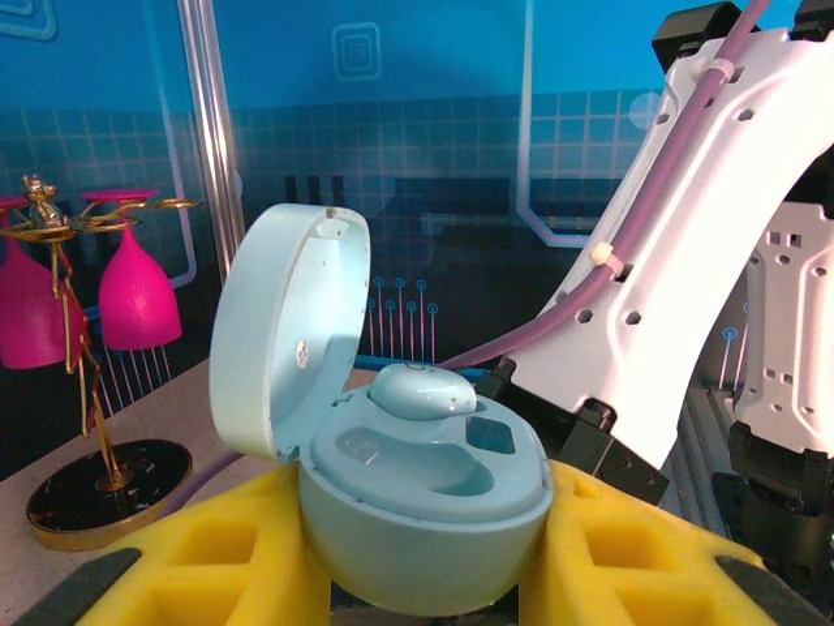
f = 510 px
If a hand at the photo's centre retreats from the lid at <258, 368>, does it go right or left?
right
After a horizontal flip of the image, would the whitish earbud at <415, 391> sit on the right side of the lid?
no
